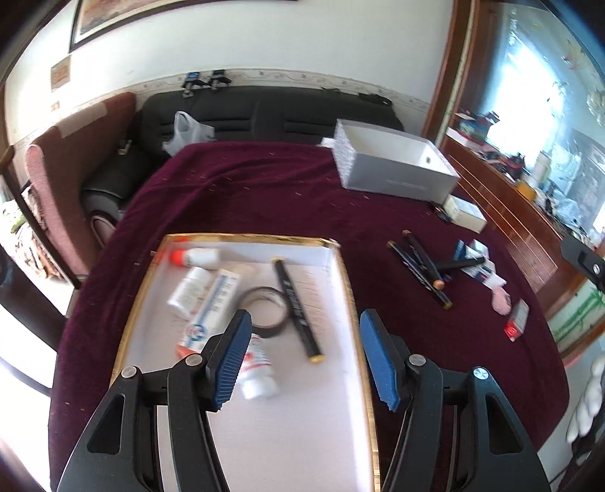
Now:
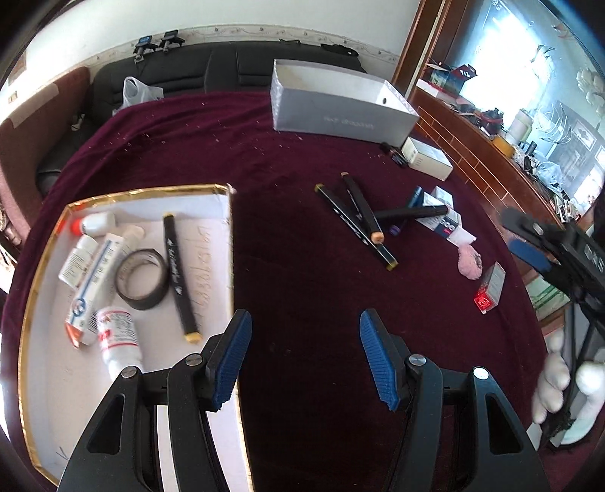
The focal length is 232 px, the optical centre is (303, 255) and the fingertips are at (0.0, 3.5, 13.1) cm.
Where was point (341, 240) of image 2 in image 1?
[410, 286]
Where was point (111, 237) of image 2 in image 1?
[225, 273]
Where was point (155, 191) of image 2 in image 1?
[269, 238]
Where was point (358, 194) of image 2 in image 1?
[420, 249]
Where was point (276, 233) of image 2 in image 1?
[365, 280]
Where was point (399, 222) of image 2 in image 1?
[450, 271]
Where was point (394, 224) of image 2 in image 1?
[446, 273]
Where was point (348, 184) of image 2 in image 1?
[411, 241]
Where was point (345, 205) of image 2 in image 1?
[411, 259]
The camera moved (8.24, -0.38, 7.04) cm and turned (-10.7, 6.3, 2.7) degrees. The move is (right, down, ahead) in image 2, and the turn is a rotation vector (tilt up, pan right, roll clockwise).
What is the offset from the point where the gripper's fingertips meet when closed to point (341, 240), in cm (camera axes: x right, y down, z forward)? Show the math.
Same point in image 1: (410, 286)
Lens distortion: too large to triangulate
Depth ≈ 26.9 cm
Right of the camera = (x - centre x) · depth / focal length = (341 - 303) · 26.9 / 232 = 4.4 cm
Down from the camera = (y - centre y) · depth / focal length = (240 - 255) · 26.9 / 232 = -1.7 cm
Offset = (right, down, depth) - fingertips = (4.4, -1.7, 26.9) - (0.0, 3.5, 13.1) = (4.4, -5.2, 13.8) cm
Between the fingers? no
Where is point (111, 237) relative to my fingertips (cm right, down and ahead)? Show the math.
Same point in image 1: (225, 273)
Lens distortion: too large to triangulate
Depth ≈ 18.4 cm
Right of the camera ≈ -20.5 cm
Down from the camera ≈ -1.9 cm
Offset = (right, down, depth) - fingertips = (-20.5, -1.9, 18.4) - (0.0, 3.5, 13.1) = (-20.5, -5.4, 5.3) cm
Between the fingers? no
